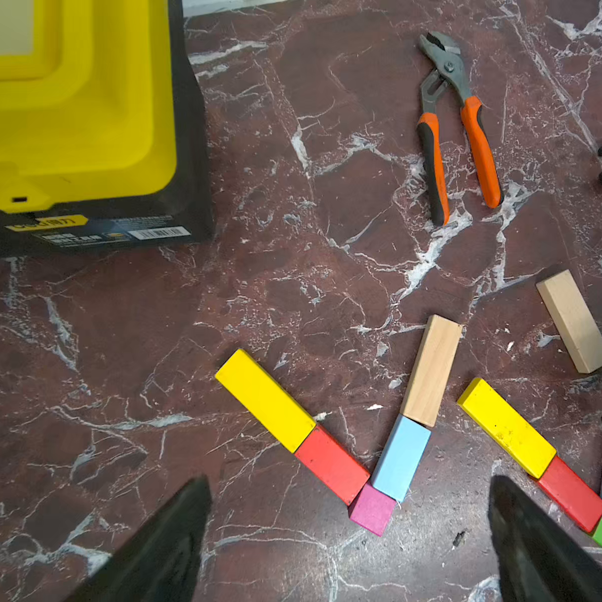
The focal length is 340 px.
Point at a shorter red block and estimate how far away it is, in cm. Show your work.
Position in the image: (560, 481)
Endpoints: (546, 468), (598, 520)
Apparent size = sqrt((598 - 546)^2 + (520 - 468)^2) = 74 px
True size: about 6.2 cm
Depth = focal length * true size / apparent size = 340 * 6.2 / 74 = 28.5 cm
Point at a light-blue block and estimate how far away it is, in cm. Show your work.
Position in the image: (406, 444)
Endpoints: (383, 450), (417, 466)
Apparent size = sqrt((417 - 383)^2 + (466 - 450)^2) = 38 px
True size: about 3.2 cm
Depth = focal length * true size / apparent size = 340 * 3.2 / 38 = 28.6 cm
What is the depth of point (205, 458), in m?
0.289
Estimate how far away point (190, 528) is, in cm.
8.3
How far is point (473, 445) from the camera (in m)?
0.311
